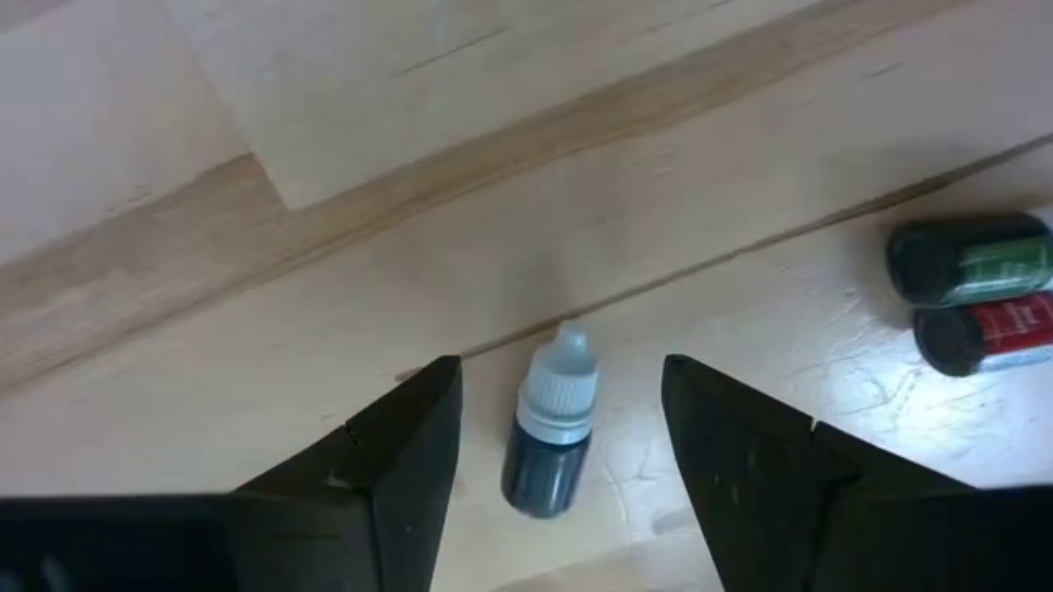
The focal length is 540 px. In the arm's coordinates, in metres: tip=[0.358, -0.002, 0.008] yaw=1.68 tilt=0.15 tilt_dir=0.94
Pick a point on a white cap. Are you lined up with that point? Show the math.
White cap: pixel (556, 392)
Where the gripper would land: (569, 366)
Error right in the picture: about -0.003 m
Error up in the picture: about -0.006 m
Picture right, in the arm's axes = (cos(yaw), sin(yaw)) = (cos(1.68), sin(1.68)) = (-0.109, 0.994)
Picture up, in the arm's axes = (-sin(yaw), cos(yaw)) = (-0.994, -0.109)
Move = error right * picture right + error up * picture up = -0.003 * (-0.109, 0.994) + (-0.006) * (-0.994, -0.109) = (0.006, -0.002) m
New position = tip + move = (0.358, -0.002) + (0.006, -0.002) = (0.364, -0.004) m
Length of the move = sqrt(0.006^2 + (-0.002)^2) = 0.006 m
Lined up (within 0.02 m)? 0.006 < 0.02, so yes
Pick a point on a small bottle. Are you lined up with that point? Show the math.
Small bottle: pixel (550, 436)
Where the gripper would land: (569, 366)
Error right in the picture: about -0.004 m
Error up in the picture: about -0.016 m
Picture right, in the arm's axes = (cos(yaw), sin(yaw)) = (cos(1.68), sin(1.68)) = (-0.109, 0.994)
Picture up, in the arm's axes = (-sin(yaw), cos(yaw)) = (-0.994, -0.109)
Move = error right * picture right + error up * picture up = -0.004 * (-0.109, 0.994) + (-0.016) * (-0.994, -0.109) = (0.016, -0.002) m
New position = tip + move = (0.358, -0.002) + (0.016, -0.002) = (0.374, -0.004) m
Length of the move = sqrt(0.016^2 + (-0.002)^2) = 0.016 m
Lined up (within 0.02 m)? 0.016 < 0.02, so yes
